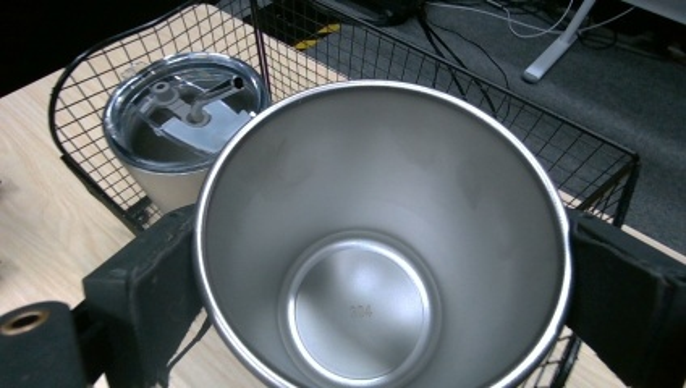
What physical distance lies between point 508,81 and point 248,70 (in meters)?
1.57

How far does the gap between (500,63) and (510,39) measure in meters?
0.21

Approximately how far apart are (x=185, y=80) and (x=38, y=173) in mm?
283

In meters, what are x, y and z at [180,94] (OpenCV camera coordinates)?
(-0.092, -0.056, 0.198)

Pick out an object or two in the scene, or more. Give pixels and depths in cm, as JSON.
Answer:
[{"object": "basket", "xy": [604, 186], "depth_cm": 22.4}, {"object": "tumbler", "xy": [381, 243], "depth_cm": 12.6}]

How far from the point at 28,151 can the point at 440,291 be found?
46.5cm

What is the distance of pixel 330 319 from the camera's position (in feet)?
0.37

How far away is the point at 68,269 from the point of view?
31.2cm

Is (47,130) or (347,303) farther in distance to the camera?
(47,130)

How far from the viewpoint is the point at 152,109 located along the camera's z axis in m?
0.19

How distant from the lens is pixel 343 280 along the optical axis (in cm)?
12.1

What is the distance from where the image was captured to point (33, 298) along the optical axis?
297 millimetres

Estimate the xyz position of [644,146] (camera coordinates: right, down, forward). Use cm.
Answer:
(116.7, -18.3, 134.7)

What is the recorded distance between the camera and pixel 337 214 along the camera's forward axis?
0.12 metres

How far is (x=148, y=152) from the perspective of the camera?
0.17 meters

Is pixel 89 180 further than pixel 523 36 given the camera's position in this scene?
No

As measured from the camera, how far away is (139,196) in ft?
1.15

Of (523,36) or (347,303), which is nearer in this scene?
(347,303)
